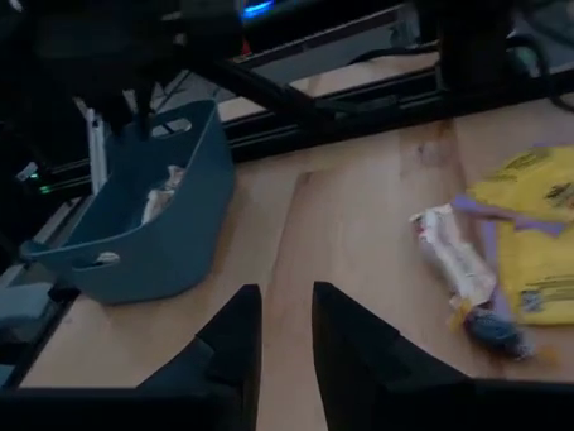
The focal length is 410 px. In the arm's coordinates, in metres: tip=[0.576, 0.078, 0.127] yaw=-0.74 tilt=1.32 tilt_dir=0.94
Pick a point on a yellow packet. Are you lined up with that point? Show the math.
Yellow packet: at (549, 185)
Where the gripper would land if lowered vertically: below the picture
Error right in the picture ~ 0.145 m
Error up in the picture ~ 0.133 m
Picture right, in the arm's axes = (cos(yaw), sin(yaw)) = (cos(-0.74), sin(-0.74)) = (0.738, -0.674)
Picture up, in the arm's axes = (-sin(yaw), cos(yaw)) = (0.674, 0.738)
Move = error right * picture right + error up * picture up = 0.145 * (0.738, -0.674) + 0.133 * (0.674, 0.738) = (0.197, 0.000) m
Goal = tip + move = (0.576, 0.078) + (0.197, 0.000) = (0.773, 0.078) m
Length of the move = sqrt(0.197**2 + 0.000**2) = 0.197 m
Lined up (within 0.02 m)? 0.197 >= 0.02, so no
